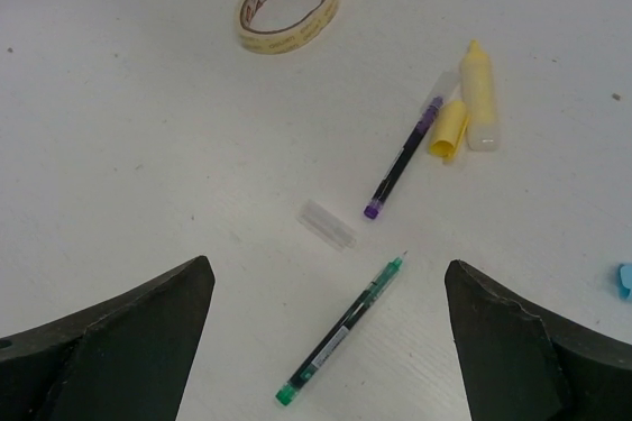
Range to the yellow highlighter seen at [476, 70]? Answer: Approx. 34.2 centimeters
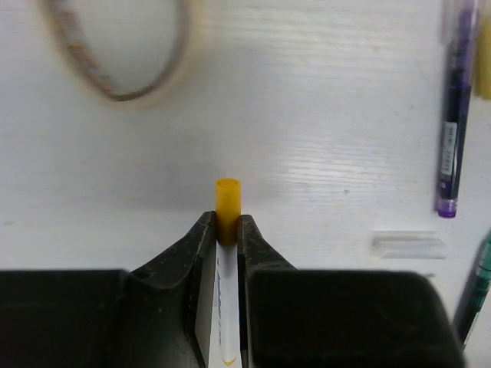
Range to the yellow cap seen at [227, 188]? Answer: Approx. 13.3 centimeters
